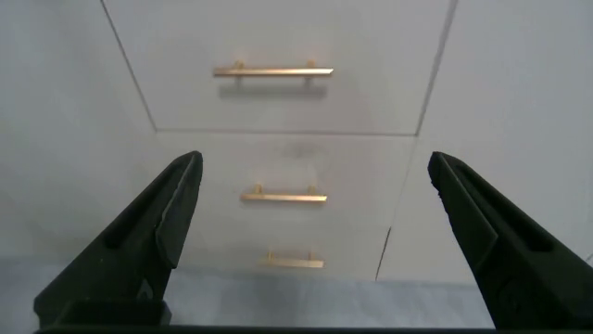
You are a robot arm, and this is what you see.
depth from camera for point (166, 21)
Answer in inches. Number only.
14.1
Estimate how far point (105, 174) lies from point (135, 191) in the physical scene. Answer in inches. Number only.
2.4
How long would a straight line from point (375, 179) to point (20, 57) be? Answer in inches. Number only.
21.7
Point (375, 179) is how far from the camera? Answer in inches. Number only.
21.1
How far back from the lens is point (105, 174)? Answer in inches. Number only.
22.2
